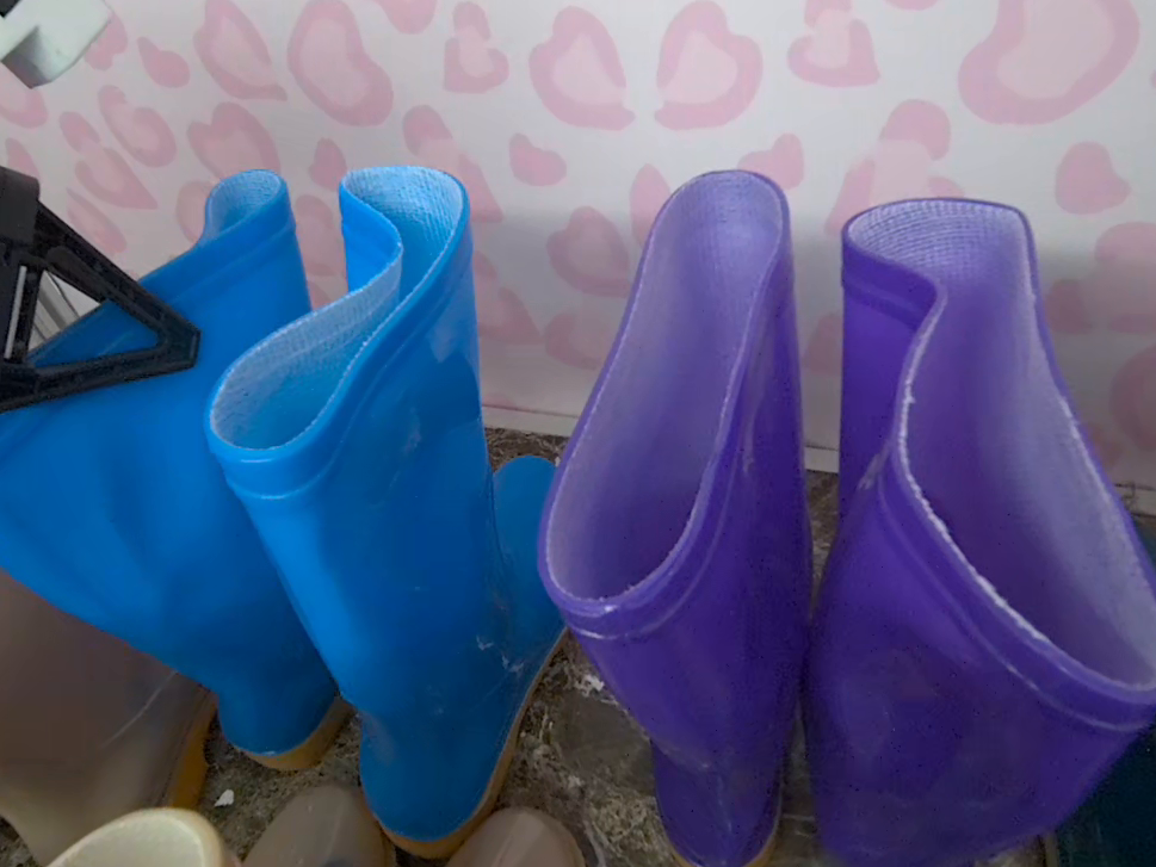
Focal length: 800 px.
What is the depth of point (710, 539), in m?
0.187
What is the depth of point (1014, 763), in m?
0.187
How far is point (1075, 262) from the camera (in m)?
0.431
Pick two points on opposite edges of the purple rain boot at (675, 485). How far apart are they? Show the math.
Physical size ≈ 26.7 cm
Edges: (675, 192), (675, 852)
Apparent size = 852 - 192 = 660 px
